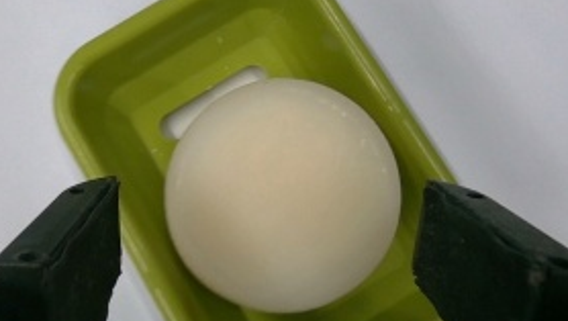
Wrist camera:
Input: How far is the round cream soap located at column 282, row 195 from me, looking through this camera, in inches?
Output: Around 4.6 in
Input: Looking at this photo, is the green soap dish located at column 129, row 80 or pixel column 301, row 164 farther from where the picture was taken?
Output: The green soap dish located at column 129, row 80
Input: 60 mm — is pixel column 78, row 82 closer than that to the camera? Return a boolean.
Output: False
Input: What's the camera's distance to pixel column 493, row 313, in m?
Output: Around 0.075 m
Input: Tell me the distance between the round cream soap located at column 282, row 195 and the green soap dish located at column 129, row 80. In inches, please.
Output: Around 2.7 in
